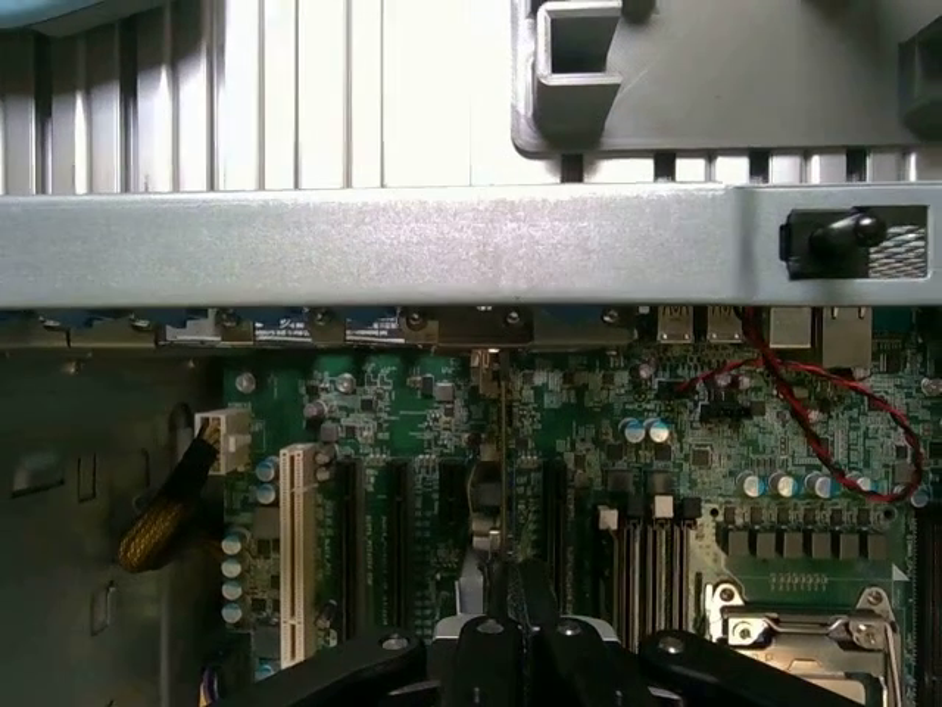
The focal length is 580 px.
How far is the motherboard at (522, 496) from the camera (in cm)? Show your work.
Actual size ≈ 27.6 cm
Edges: (224, 484), (916, 514)
Apparent size = √((916 - 224)² + (514 - 484)²) = 693 px
Distance = focal length · actual size / apparent size = 580 · 27.6 / 693 = 23.1 cm
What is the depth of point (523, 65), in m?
0.24
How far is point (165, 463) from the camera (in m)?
0.21
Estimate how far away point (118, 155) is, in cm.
25.6
